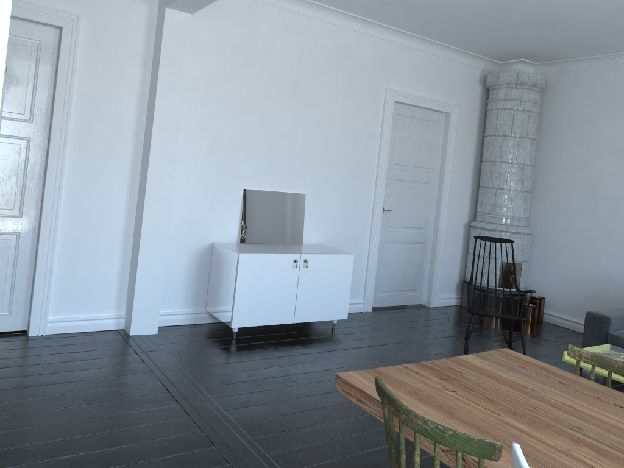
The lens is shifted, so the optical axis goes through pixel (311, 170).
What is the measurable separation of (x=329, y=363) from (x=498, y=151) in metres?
3.51

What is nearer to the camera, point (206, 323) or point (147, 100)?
point (147, 100)

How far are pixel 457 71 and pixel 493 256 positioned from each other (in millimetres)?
2250

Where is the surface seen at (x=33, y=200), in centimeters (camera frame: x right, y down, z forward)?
(-212, 23, 409)

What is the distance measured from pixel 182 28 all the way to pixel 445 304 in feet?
14.7

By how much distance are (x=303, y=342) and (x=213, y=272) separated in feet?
3.28

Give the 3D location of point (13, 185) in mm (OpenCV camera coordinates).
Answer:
(-2227, 116, 4007)

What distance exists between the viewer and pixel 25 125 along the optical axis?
4.03 m

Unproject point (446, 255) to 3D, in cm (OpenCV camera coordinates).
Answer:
(165, 105, 659)

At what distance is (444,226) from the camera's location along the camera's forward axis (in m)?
6.51

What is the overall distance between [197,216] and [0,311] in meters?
1.65

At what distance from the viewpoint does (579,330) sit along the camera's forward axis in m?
5.99

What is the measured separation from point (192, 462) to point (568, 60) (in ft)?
19.1

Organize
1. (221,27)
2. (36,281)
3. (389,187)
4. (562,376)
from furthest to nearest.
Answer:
(389,187) → (221,27) → (36,281) → (562,376)

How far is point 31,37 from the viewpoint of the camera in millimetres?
4019

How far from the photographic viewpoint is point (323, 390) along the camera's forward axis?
11.9 feet

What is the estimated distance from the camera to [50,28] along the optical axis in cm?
409

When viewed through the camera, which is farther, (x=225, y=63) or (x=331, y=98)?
(x=331, y=98)

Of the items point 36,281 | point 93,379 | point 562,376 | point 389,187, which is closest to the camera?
point 562,376

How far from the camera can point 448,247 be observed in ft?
21.7

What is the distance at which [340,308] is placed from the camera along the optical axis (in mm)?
5010

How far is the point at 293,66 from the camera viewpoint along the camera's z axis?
206 inches

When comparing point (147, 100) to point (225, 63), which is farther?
point (225, 63)
